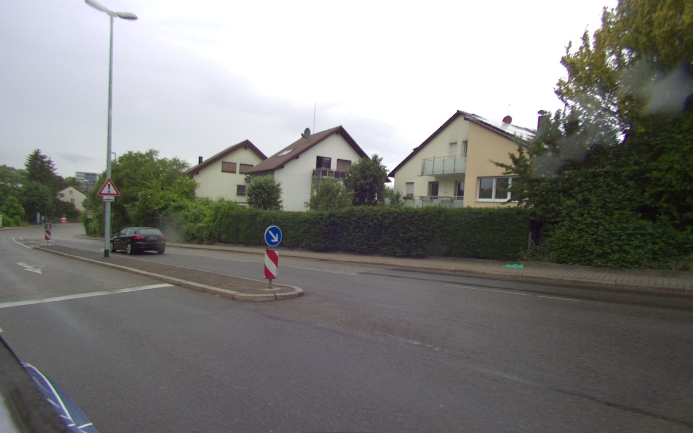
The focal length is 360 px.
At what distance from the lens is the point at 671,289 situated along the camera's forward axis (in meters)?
8.77

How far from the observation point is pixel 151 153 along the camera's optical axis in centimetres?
4175

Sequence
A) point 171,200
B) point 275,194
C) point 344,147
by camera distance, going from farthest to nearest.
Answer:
point 344,147 > point 171,200 > point 275,194

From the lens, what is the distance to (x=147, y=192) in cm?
3691

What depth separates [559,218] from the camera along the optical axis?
484 inches

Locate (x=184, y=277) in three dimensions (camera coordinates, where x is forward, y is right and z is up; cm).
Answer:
(975, -424, -164)

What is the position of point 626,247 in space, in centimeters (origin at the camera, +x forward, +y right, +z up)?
(1093, 865, -96)

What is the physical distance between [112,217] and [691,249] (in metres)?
51.1

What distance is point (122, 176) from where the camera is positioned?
3929 centimetres

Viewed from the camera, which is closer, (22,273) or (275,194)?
(22,273)

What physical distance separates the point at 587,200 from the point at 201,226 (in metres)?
25.1

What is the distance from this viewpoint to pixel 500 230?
43.4 ft

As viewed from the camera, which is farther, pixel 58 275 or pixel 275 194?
pixel 275 194

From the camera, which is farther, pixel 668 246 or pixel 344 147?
pixel 344 147

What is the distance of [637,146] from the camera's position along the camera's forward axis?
11.1m

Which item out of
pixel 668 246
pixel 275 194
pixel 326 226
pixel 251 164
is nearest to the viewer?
pixel 668 246

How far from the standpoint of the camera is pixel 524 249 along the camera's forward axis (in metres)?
12.8

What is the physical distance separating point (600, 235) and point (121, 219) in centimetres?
4857

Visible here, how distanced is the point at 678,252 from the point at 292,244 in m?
16.5

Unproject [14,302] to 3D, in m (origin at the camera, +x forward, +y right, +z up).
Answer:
(7.21, -6.53, -1.69)

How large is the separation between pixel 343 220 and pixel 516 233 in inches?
326

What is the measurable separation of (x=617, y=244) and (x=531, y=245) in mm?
2557

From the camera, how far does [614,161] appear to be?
11093mm
